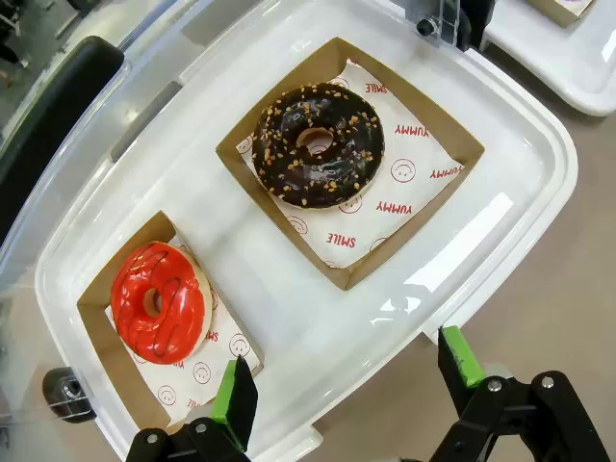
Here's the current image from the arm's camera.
Ignore everything else; how wide is the chocolate donut at [321, 180], in millimetres?
88 mm

How far from the red donut at [157, 271] is the brown cardboard box at [325, 63], in millimetres?
203 mm

